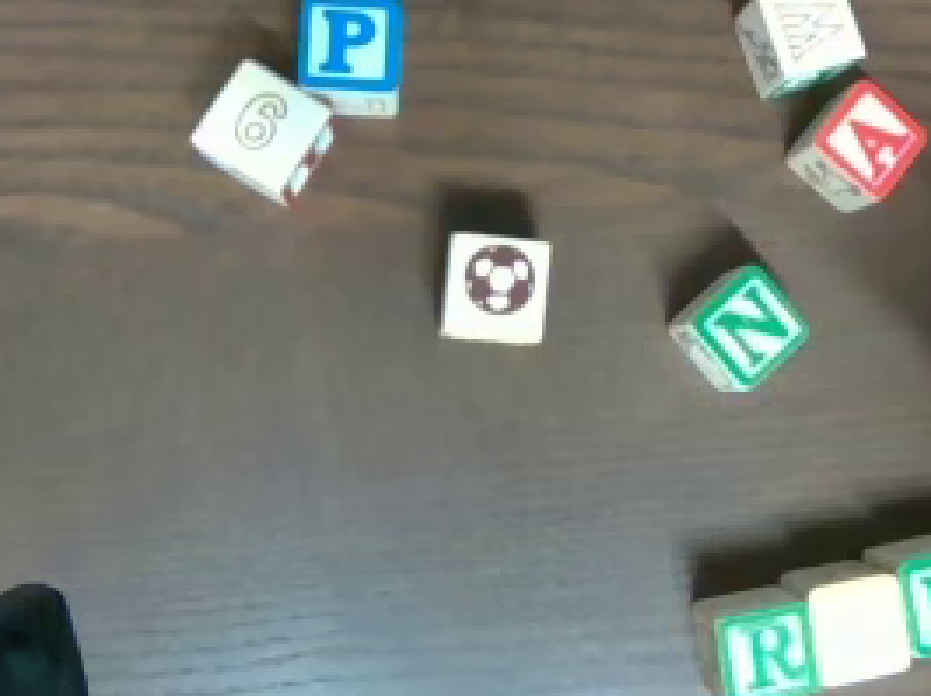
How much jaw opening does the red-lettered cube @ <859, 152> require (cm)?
3.9 centimetres
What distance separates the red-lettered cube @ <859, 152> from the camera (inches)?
14.4 inches
